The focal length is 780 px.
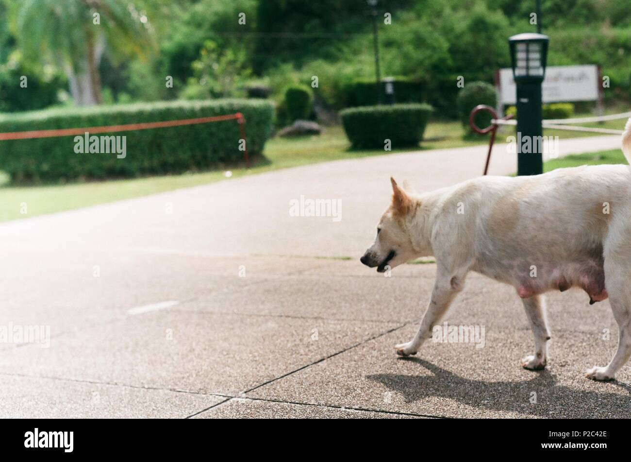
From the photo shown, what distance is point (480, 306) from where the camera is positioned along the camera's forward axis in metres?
6.73

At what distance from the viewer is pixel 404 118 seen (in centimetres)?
2278

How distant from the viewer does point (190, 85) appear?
4253 centimetres

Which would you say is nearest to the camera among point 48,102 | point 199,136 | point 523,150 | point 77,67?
point 523,150

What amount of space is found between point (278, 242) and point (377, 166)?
312 inches

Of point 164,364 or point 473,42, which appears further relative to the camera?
point 473,42

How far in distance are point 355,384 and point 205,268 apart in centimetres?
504

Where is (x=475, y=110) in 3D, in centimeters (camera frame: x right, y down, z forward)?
(213, -161, 1034)

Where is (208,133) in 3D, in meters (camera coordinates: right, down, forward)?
(-3.14, -2.85, 22.80)

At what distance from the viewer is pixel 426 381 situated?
4.86 metres

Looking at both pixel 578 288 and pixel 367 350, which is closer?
pixel 578 288

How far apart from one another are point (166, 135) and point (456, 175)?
34.3 ft

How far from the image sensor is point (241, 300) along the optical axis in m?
7.66

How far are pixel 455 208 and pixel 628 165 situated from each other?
42.8 inches

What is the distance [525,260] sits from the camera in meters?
4.70

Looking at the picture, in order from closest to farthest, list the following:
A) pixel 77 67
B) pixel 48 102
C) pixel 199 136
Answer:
pixel 199 136 < pixel 77 67 < pixel 48 102

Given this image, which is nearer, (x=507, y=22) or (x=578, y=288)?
(x=578, y=288)

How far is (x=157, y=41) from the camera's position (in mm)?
35219

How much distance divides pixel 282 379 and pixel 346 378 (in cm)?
42

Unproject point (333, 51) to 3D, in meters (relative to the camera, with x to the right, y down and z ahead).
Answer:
(1.00, -9.85, 42.66)

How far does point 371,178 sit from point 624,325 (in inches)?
491

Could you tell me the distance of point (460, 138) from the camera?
83.5 ft
